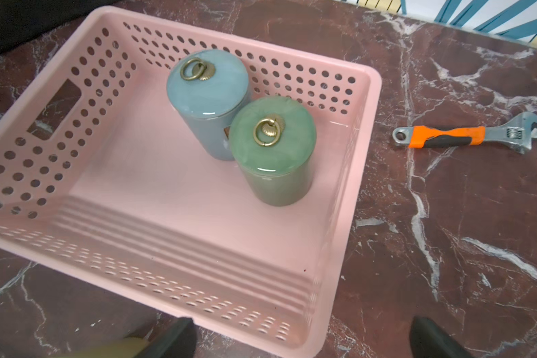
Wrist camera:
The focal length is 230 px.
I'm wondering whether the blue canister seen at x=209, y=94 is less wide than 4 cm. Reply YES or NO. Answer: NO
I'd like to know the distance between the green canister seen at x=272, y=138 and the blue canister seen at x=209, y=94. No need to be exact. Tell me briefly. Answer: Around 8 cm.
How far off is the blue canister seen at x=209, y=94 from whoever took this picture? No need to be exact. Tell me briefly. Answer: Somewhere near 21 cm.
